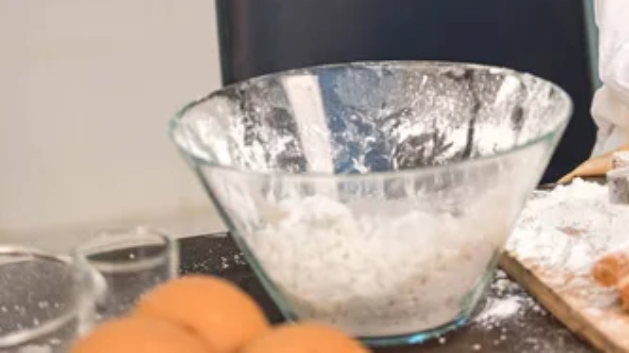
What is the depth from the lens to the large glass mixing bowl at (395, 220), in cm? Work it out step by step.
Edges: (171, 123), (569, 123)
True span across the view ≈ 22.0 cm
Span in pixels = 569 − 171 = 398 px
Focal length ≈ 2480 px
Depth = focal length × true span / span in pixels = 2480 × 22.0 / 398 = 137.1 cm
